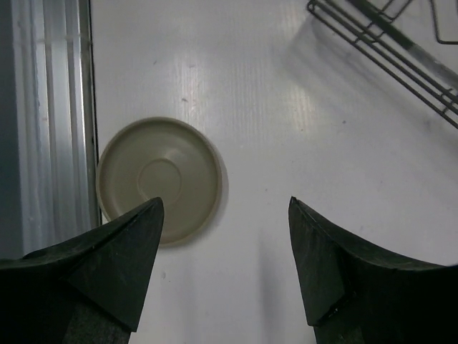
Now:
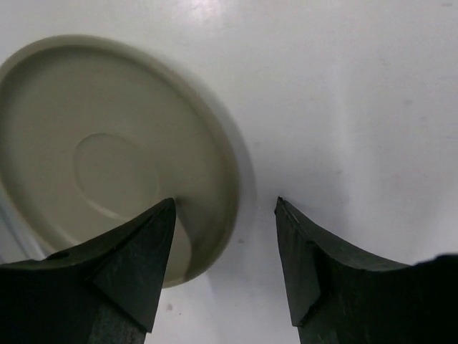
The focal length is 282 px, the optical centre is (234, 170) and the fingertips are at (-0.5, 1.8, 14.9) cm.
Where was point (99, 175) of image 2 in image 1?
[152, 179]
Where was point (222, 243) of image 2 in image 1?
[205, 224]
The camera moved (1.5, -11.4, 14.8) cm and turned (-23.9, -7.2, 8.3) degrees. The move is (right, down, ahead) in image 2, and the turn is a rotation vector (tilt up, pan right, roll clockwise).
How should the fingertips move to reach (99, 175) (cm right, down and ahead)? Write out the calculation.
Same point in image 1: (152, 179)
Lens distortion: small
Without the rotation = (152, 179) rotated by (23.9, 7.2, -8.3) degrees = (179, 68)
Shift in y = 68 − 175 = -107 px
Pixels from centre = 68 − 170 = -102 px
Depth = (focal length × move down − pixels from centre × move ahead) / shift = (282 × (-11.4) − (-102) × 14.8) / (-107) = (-3214.8 − (-1509.6)) / (-107) = -1705.2 / (-107) = 15.9 cm
Right of the camera = (x − centre x) × depth / focal length = (99 − 234) × 15.9 / 282 = -7.6 cm
Down from the camera = (y − centre y) × depth / focal length = (175 − 170) × 15.9 / 282 = 0.3 cm
From the fingertips = (right, down, depth) − fingertips = (-7.6, 0.3, 15.9) − (-0.5, 1.8, 14.9) = (-7.1, -1.5, 1.0) cm
Between the fingers? no
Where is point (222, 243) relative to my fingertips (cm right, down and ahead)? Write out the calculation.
Same point in image 1: (205, 224)
Lens distortion: small
Without the rotation = (205, 224) rotated by (23.9, 7.2, -8.3) degrees = (240, 106)
Shift in y = 106 − 243 = -137 px
Pixels from centre = 106 − 170 = -64 px
Depth = (focal length × move down − pixels from centre × move ahead) / shift = (282 × (-11.4) − (-64) × 14.8) / (-137) = (-3214.8 − (-947.2)) / (-137) = -2267.6 / (-137) = 16.6 cm
Right of the camera = (x − centre x) × depth / focal length = (222 − 234) × 16.6 / 282 = -0.7 cm
Down from the camera = (y − centre y) × depth / focal length = (243 − 170) × 16.6 / 282 = 4.3 cm
From the fingertips = (right, down, depth) − fingertips = (-0.7, 4.3, 16.6) − (-0.5, 1.8, 14.9) = (-0.2, 2.5, 1.7) cm
Between the fingers? no
